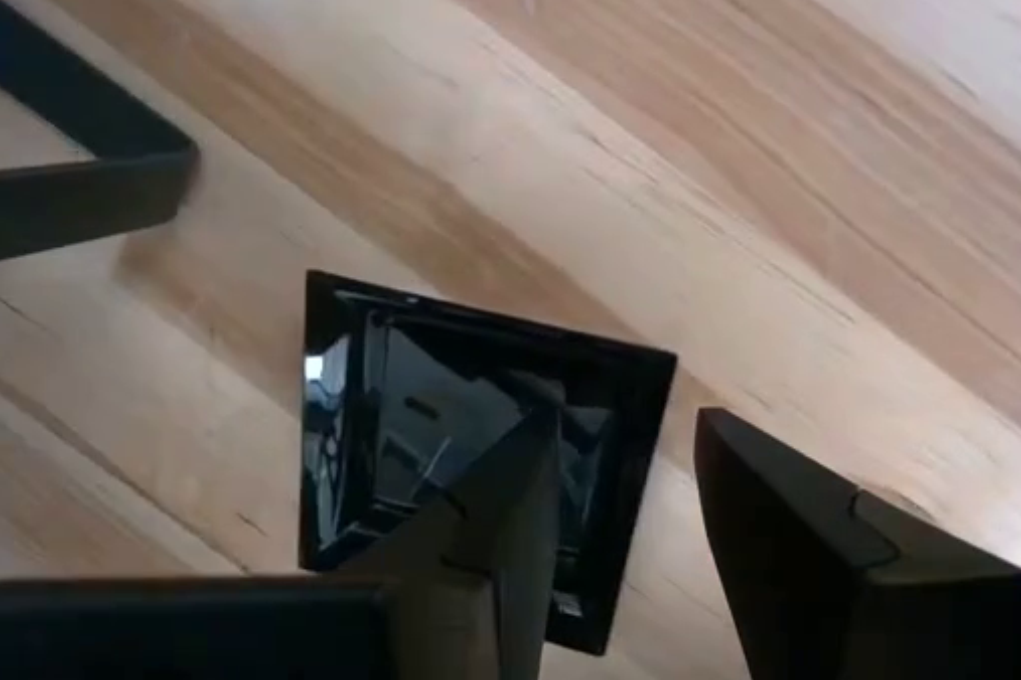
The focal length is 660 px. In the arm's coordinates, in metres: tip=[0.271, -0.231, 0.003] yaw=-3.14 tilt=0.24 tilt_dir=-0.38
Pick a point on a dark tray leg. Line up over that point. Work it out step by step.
Dark tray leg: pixel (49, 188)
Spot straight below the gripper: (648, 401)
Error right in the image ≈ -0.085 m
Error up in the image ≈ 0.040 m
Image right, in the arm's axes = (cos(yaw), sin(yaw)) = (cos(-3.14), sin(-3.14)) = (-1.000, -0.002)
Image up, in the arm's axes = (-sin(yaw), cos(yaw)) = (0.002, -1.000)
Move = error right · image right + error up · image up = -0.085 · (-1.000, -0.002) + 0.040 · (0.002, -1.000) = (0.085, -0.040) m
Goal = tip + move = (0.271, -0.231) + (0.085, -0.040) = (0.356, -0.271) m
Length of the move = √(0.085² + (-0.040)²) = 0.094 m
Lined up to begin with (within 0.02 m)? 0.094 ≥ 0.02, so no
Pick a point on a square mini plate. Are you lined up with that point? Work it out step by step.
Square mini plate: pixel (446, 435)
Spot straight below the gripper: (648, 401)
Error right in the image ≈ -0.040 m
Error up in the image ≈ -0.010 m
Image right, in the arm's axes = (cos(yaw), sin(yaw)) = (cos(-3.14), sin(-3.14)) = (-1.000, -0.002)
Image up, in the arm's axes = (-sin(yaw), cos(yaw)) = (0.002, -1.000)
Move = error right · image right + error up · image up = -0.040 · (-1.000, -0.002) + (-0.010) · (0.002, -1.000) = (0.040, 0.010) m
Goal = tip + move = (0.271, -0.231) + (0.040, 0.010) = (0.311, -0.221) m
Length of the move = √(0.040² + 0.010²) = 0.041 m
Lined up (within 0.02 m)? 0.041 ≥ 0.02, so no
